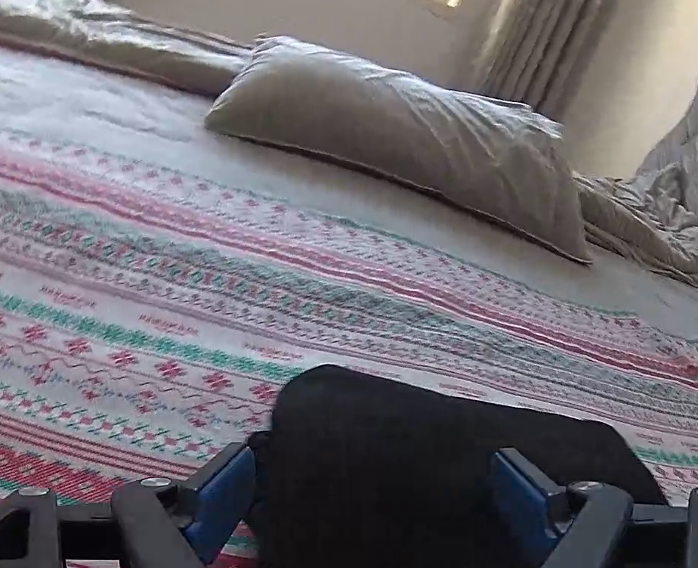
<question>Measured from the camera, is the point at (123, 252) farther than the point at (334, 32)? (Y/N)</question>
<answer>N</answer>
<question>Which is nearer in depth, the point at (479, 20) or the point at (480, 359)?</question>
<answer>The point at (480, 359)</answer>
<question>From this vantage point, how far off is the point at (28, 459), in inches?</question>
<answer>~8.0 inches</answer>
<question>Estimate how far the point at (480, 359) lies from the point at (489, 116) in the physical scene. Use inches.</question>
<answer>~23.0 inches</answer>
